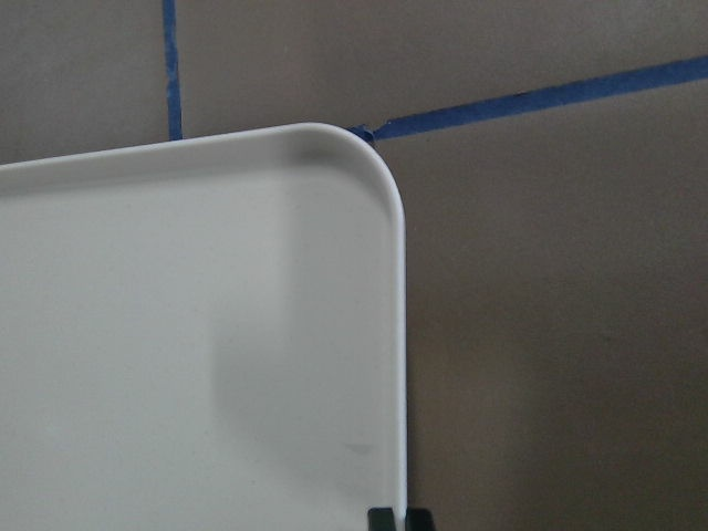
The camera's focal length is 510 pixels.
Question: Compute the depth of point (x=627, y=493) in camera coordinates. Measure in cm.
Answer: In camera coordinates, point (x=627, y=493) has a depth of 22.2 centimetres.

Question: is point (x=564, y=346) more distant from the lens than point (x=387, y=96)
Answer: no

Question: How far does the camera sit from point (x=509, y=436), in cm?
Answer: The range from the camera to point (x=509, y=436) is 24.1 centimetres.

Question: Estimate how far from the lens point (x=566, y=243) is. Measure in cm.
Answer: The camera is separated from point (x=566, y=243) by 23.5 centimetres.

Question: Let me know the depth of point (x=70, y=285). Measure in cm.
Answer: The depth of point (x=70, y=285) is 24.0 centimetres.

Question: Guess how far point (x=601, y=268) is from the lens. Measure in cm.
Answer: The camera is separated from point (x=601, y=268) by 22.9 centimetres.

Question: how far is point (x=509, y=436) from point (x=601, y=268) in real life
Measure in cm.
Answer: The distance separating point (x=601, y=268) and point (x=509, y=436) is roughly 8.9 centimetres.

